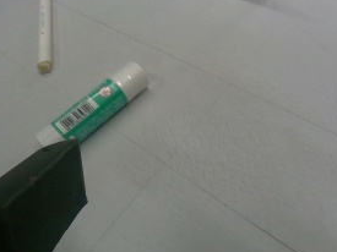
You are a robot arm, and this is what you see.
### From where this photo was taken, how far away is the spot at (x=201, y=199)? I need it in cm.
The camera is separated from the spot at (x=201, y=199) by 18.4 centimeters.

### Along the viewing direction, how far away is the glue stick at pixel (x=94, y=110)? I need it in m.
The range from the camera to the glue stick at pixel (x=94, y=110) is 0.210 meters.

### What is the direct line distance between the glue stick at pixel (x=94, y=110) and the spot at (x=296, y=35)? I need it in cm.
The real-world distance between the glue stick at pixel (x=94, y=110) and the spot at (x=296, y=35) is approximately 20.3 centimeters.

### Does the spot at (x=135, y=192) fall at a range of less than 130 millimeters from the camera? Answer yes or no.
No.

